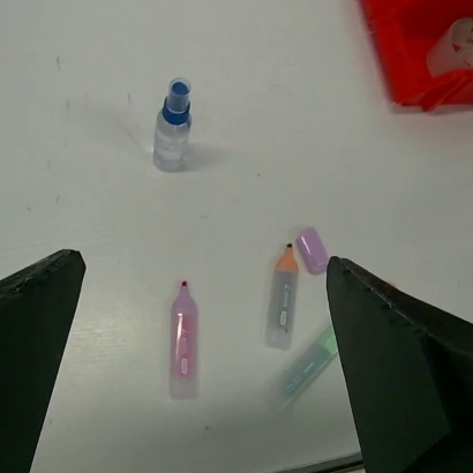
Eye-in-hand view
### tool tip to the small blue-capped bottle, distance please
Answer in cm.
Distance is 25.0 cm.

### Q: how far are the fingertips from the pink highlighter at (182, 373) (cm)?
The gap is 28.3 cm.

### Along the direction of approach, how far does the orange-tipped highlighter at (285, 269) lie ahead of the tips (cm)?
The orange-tipped highlighter at (285, 269): 15.7 cm.

### How far must I translate sideways so my jaws align with the orange-tipped highlighter at (285, 269) (cm)?
Maybe 6.8 cm to the right.

